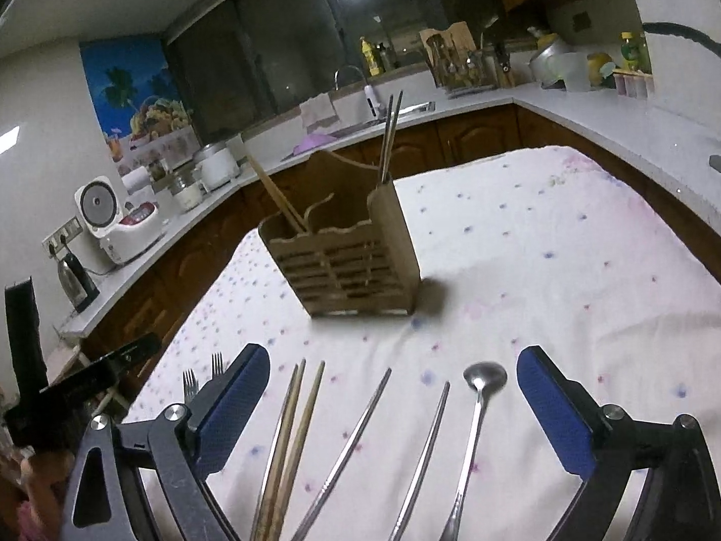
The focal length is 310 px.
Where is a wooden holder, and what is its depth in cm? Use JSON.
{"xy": [355, 259], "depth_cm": 31.3}
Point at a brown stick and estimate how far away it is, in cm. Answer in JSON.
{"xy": [293, 459], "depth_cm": 21.6}
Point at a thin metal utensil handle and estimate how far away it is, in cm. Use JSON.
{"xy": [347, 453], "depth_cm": 21.6}
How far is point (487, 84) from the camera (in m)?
1.445
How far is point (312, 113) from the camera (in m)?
1.750
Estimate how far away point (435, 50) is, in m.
1.349
